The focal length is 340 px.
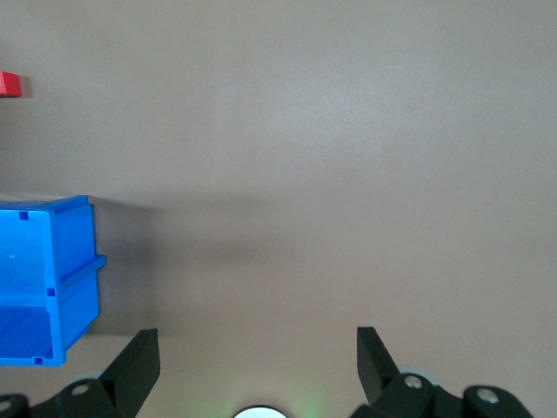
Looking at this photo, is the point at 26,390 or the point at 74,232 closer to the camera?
the point at 74,232

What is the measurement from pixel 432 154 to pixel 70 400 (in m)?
0.631

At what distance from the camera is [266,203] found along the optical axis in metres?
0.624

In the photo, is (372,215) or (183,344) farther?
(183,344)

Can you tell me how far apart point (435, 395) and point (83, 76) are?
684 mm

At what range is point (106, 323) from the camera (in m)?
0.669

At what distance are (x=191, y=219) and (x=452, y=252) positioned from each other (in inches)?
19.76

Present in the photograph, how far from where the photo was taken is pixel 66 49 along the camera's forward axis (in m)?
0.572

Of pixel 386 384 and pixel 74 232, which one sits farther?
pixel 74 232

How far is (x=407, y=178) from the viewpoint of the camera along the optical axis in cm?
61.5

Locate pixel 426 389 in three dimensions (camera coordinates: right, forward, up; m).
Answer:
(0.044, 0.100, -0.054)

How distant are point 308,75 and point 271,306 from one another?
0.435 m

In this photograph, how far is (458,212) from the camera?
2.058 feet

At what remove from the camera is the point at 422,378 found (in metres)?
0.103

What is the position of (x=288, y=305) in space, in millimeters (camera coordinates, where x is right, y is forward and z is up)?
(16, 661, -186)

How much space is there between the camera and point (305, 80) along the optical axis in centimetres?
58.4

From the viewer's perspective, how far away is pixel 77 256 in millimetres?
569
